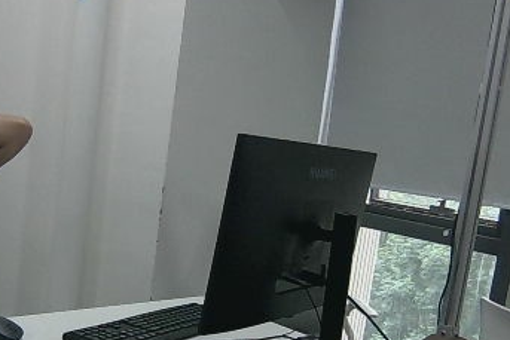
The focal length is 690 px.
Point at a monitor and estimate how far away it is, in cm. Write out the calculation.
Location: (296, 195)
Endpoints: (272, 320), (305, 143)
Apparent span = sqrt((305 - 272)**2 + (320 - 143)**2) = 180 px
Actual span ~ 31.6 cm
Depth = focal length * actual span / apparent span = 690 * 31.6 / 180 = 121.1 cm
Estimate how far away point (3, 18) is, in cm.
257.7
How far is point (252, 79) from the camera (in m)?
2.659
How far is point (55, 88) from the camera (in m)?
2.684
